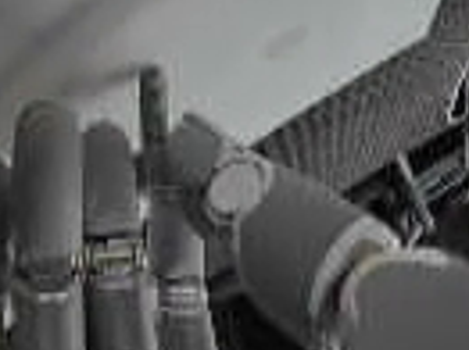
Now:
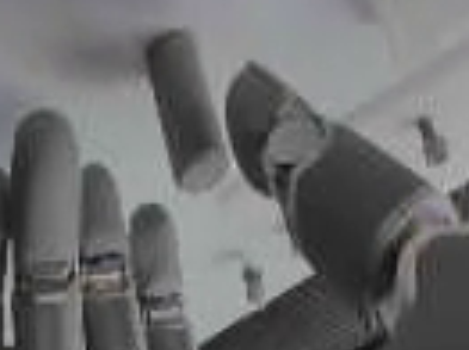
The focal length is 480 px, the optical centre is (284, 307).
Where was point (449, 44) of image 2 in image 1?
out of view
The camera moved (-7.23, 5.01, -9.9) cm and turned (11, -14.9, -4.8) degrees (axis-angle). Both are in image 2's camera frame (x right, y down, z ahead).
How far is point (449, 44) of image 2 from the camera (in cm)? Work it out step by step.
In image 1: out of view, so can't triangulate
Depth by eye ~ 19.9 cm
